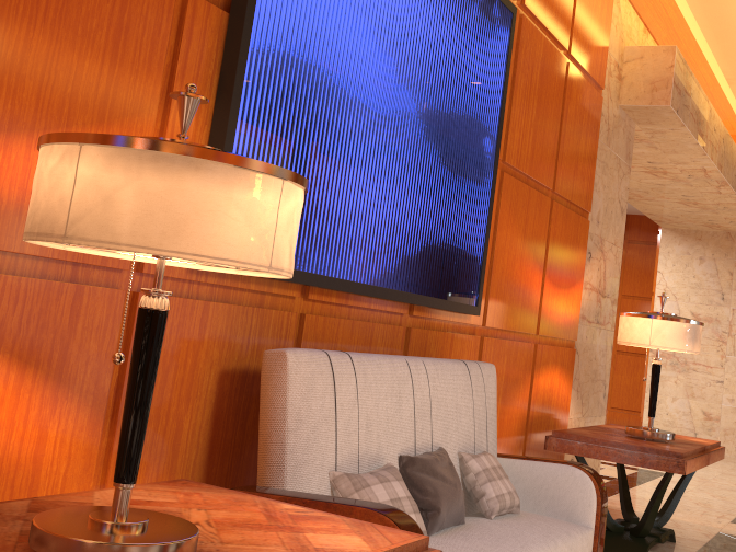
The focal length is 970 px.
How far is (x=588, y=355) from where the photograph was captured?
252 inches

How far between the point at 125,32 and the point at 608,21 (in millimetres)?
4335

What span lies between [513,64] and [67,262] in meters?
2.88

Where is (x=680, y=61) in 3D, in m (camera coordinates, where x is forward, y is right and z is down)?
(6.55, 2.17, -1.48)

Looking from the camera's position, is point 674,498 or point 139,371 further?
point 674,498

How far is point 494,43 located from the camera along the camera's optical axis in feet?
14.0

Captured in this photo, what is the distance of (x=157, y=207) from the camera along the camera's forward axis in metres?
1.48

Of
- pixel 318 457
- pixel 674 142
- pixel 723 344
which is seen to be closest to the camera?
pixel 318 457

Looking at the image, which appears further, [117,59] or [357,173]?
[357,173]

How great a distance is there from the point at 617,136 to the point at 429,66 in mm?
3230

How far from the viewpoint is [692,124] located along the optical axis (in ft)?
23.3

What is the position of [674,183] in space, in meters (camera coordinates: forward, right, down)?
(9.18, 2.95, -0.89)

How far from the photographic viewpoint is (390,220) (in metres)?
3.55

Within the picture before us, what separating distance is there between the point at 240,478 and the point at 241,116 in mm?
1081

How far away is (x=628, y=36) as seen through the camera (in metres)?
6.62

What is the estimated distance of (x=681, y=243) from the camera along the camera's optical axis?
1225 centimetres

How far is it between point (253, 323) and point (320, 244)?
0.36 meters

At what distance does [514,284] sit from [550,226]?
61cm

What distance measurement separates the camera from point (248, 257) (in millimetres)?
1542

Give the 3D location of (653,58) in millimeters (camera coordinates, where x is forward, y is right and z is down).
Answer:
(6471, 1957, -1488)

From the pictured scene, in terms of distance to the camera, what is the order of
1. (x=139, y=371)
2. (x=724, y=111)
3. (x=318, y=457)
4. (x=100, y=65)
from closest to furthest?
(x=139, y=371) < (x=100, y=65) < (x=318, y=457) < (x=724, y=111)

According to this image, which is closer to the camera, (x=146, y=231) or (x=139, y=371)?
(x=146, y=231)

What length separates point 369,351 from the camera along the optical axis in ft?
11.9
